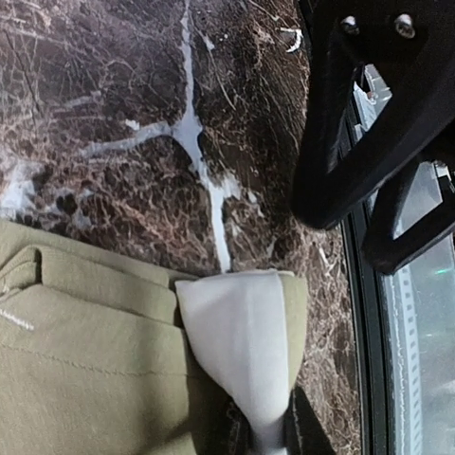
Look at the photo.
| Vertical TCP aim correction toward the cloth seen at 234,315 (wrist cam) | Up. |
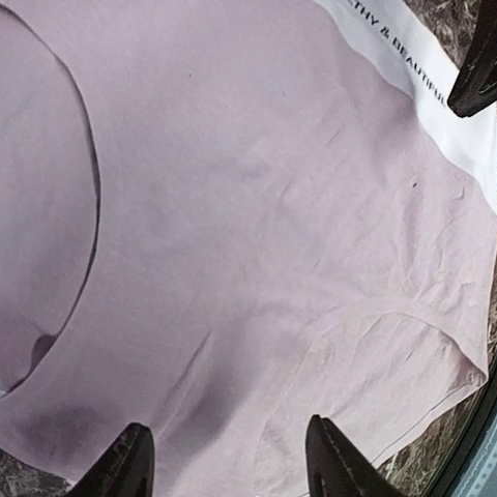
| Vertical TCP aim correction toward the pink cloth seen at 291,251 (wrist cam) | Up. |
